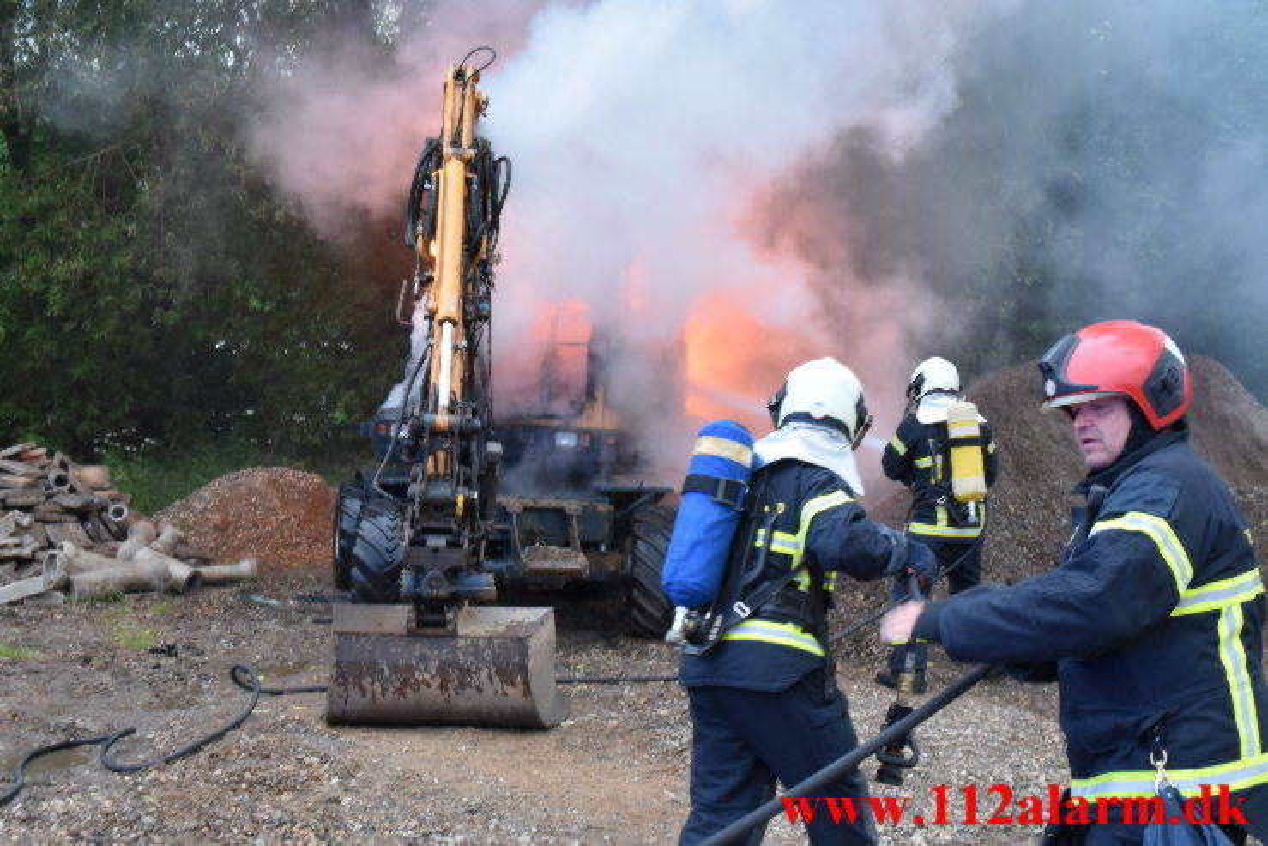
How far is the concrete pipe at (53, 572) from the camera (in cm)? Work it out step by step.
Opposite edges: (52, 550), (55, 590)
Actual size ~ 34.6 cm
Size in pixels = sqrt((55 - 52)**2 + (590 - 550)**2) = 40 px
Focal length ~ 1140 px
Depth = focal length * actual size / size in pixels = 1140 * 34.6 / 40 = 986.1 cm
